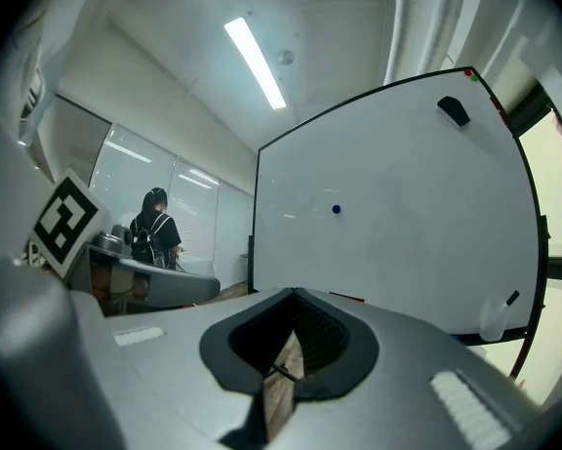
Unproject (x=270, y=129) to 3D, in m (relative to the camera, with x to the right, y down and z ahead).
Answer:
(-0.251, -2.044, 2.804)

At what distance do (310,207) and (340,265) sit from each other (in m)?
0.258

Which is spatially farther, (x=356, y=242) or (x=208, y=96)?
(x=208, y=96)

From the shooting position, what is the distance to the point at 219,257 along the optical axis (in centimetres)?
309.0

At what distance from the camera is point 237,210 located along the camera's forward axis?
11.806 ft

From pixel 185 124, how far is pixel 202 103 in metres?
0.581

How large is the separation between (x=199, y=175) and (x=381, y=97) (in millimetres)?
2947

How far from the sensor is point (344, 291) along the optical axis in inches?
18.40

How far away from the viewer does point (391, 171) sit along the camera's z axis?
0.373m

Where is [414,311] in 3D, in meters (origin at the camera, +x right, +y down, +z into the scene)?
(0.381, 0.265, 0.301)

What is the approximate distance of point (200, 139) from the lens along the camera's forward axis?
93.84 inches

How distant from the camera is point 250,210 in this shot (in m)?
4.004

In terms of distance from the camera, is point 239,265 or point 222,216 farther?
point 239,265

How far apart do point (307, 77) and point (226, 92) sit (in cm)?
138.1

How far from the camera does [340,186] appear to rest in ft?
1.658

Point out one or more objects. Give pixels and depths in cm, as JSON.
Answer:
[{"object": "blue magnet", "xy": [336, 209], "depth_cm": 51.2}]

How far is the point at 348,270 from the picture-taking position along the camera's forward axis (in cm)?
46.5

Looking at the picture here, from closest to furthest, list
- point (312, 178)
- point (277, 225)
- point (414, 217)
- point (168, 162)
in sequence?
point (414, 217), point (312, 178), point (277, 225), point (168, 162)
